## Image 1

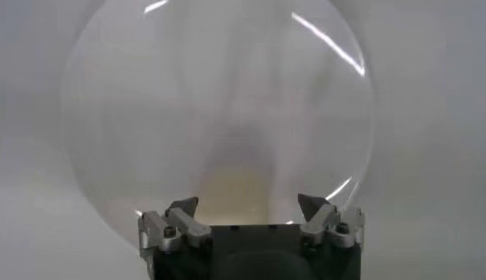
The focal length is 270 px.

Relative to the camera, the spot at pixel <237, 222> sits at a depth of 0.29 metres.
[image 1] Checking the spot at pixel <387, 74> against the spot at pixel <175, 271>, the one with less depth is the spot at pixel <175, 271>.
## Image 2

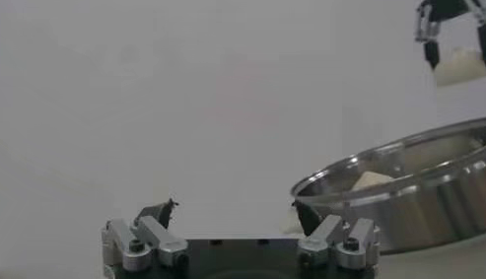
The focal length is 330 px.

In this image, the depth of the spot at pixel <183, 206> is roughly 0.72 metres.
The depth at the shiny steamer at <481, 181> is 0.31 metres.
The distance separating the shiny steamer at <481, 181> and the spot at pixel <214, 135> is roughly 0.51 metres.
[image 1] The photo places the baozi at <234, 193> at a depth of 0.29 metres.
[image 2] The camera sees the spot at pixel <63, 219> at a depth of 0.68 metres.
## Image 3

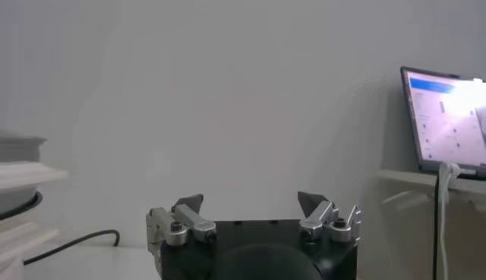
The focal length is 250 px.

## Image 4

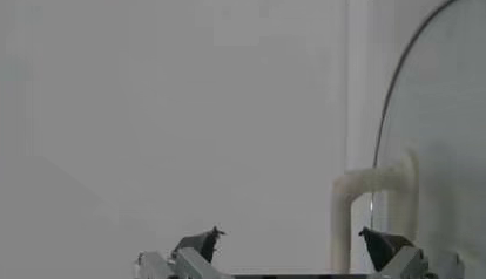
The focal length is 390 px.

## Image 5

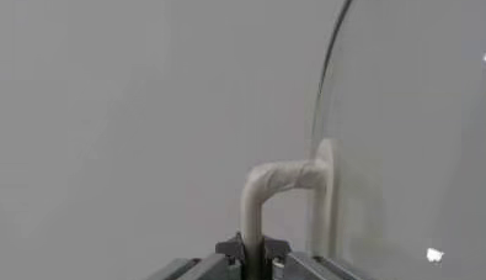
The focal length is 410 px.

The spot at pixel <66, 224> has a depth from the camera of 0.45 metres.
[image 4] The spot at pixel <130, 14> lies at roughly 0.50 metres from the camera.
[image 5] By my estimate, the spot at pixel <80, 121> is 0.45 metres from the camera.
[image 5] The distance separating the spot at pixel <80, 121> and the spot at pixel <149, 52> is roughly 0.11 metres.
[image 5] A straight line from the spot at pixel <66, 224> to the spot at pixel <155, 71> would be 0.20 metres long.
